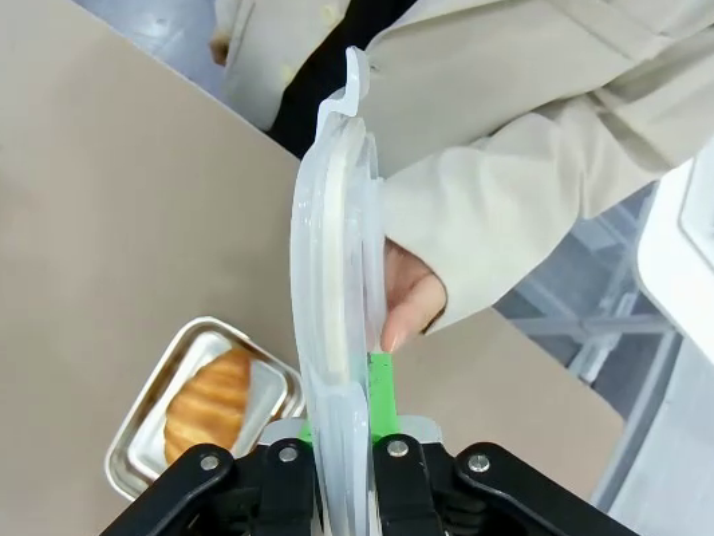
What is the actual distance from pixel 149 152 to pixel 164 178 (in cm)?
3.5

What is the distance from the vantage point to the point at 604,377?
1596 millimetres

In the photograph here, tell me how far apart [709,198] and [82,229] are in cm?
90.5

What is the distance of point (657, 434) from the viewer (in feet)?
4.937

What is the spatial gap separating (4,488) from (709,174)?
1.100m

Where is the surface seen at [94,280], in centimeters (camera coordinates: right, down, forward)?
(-26.2, 1.1, 43.9)

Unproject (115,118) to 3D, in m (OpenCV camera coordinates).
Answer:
(-0.258, -0.161, 0.463)

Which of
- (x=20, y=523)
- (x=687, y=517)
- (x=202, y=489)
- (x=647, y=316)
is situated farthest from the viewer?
(x=687, y=517)

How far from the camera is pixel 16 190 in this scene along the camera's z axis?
427 mm

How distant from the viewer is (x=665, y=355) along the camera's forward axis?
1.661 meters

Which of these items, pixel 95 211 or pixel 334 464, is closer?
pixel 334 464

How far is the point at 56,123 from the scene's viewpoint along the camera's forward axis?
0.446 m

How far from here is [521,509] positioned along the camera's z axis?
0.085 m

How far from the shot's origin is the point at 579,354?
1.583m

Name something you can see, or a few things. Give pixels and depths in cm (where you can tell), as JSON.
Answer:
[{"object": "golden bread roll", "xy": [209, 402], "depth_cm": 40.5}, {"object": "translucent plastic lid", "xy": [334, 291]}]

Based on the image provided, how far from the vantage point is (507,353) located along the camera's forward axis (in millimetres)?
531

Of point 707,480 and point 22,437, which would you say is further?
point 707,480

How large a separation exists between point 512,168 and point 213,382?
307 mm
